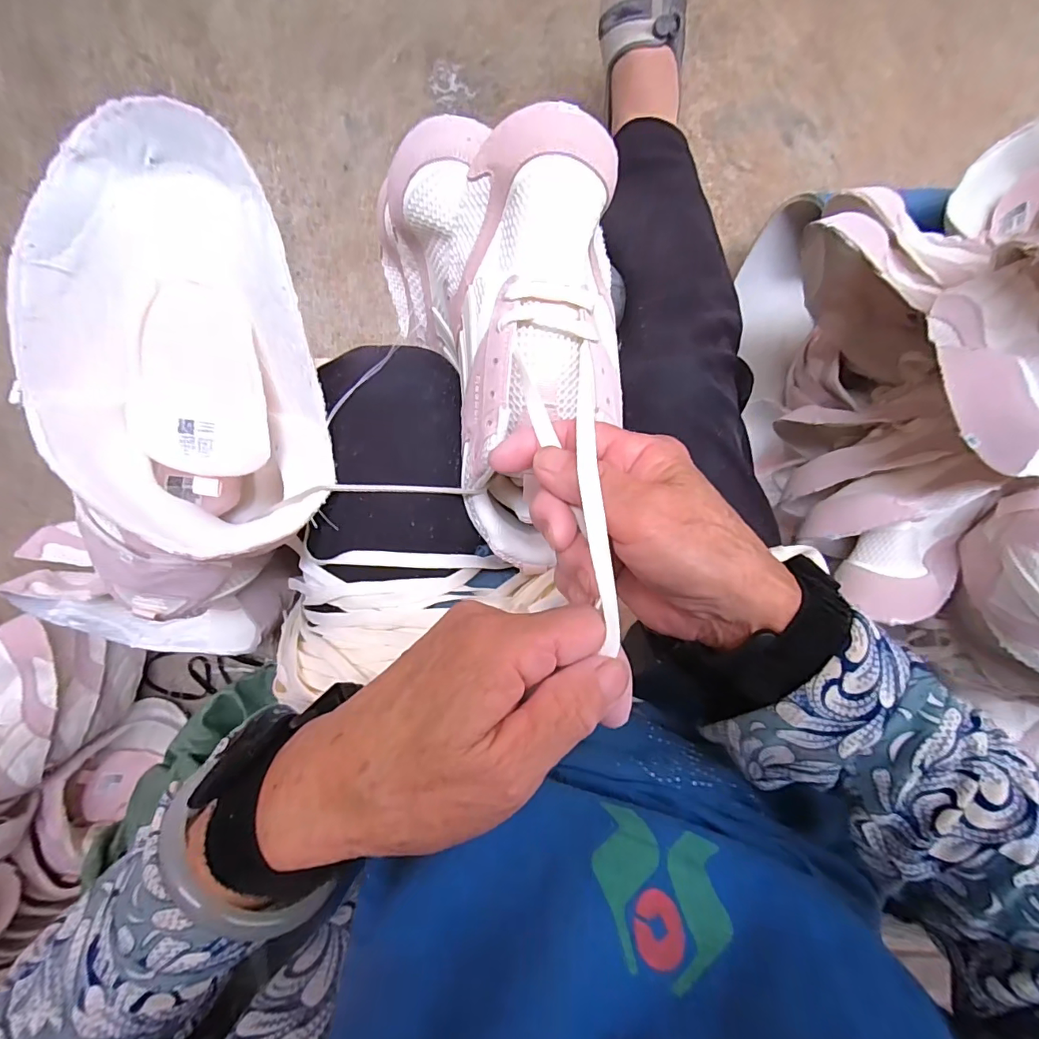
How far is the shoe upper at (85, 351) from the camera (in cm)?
27.6
